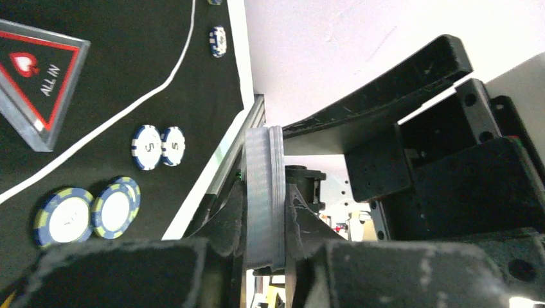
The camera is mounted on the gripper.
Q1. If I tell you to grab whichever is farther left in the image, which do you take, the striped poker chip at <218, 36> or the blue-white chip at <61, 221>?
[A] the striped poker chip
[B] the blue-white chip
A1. [B]

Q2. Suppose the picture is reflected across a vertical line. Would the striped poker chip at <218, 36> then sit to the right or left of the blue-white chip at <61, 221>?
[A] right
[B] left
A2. [B]

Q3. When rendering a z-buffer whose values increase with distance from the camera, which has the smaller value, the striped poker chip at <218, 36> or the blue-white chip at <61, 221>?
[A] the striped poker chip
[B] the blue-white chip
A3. [B]

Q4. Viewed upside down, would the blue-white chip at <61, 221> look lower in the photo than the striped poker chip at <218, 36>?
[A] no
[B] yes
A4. [A]

